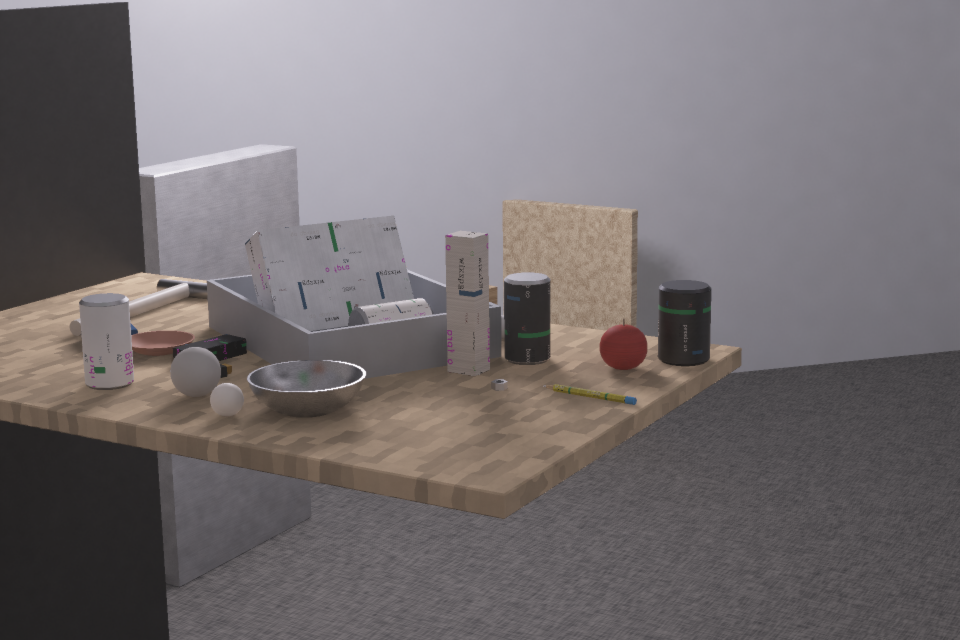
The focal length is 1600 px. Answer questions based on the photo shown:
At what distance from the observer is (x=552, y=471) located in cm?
184.9

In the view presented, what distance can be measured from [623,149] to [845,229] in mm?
865

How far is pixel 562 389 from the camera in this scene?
2.124m

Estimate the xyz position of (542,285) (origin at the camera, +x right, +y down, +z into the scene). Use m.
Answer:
(0.088, -0.048, 2.241)

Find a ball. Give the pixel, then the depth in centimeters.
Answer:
(195, 372), 209.7 centimeters

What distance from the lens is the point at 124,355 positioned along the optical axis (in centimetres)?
216.9

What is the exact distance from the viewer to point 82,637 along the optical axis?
2.887 m

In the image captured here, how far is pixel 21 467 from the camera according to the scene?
8.893 ft

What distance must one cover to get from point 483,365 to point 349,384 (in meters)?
0.272

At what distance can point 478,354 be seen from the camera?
2.212 metres

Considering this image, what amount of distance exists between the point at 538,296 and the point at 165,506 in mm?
1681

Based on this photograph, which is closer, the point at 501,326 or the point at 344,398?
the point at 344,398

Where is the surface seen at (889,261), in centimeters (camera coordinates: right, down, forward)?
(140.1, -20.0, 546.3)

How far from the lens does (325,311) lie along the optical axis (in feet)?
7.754

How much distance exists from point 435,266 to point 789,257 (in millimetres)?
1229

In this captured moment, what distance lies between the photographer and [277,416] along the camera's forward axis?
80.44 inches

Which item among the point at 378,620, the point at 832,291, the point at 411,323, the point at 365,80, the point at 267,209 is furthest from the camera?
the point at 832,291

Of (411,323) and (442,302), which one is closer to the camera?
(411,323)
